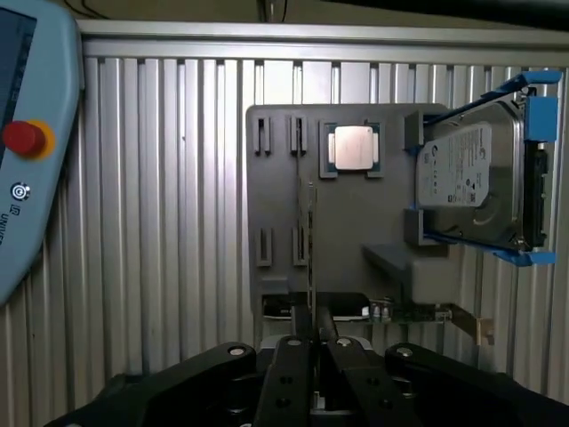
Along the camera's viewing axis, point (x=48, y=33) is 0.315 m out.
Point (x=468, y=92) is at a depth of 0.365 m.
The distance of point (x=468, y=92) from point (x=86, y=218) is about 0.421 m.
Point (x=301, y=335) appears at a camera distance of 0.120 m.
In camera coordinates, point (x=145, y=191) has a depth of 0.363 m.
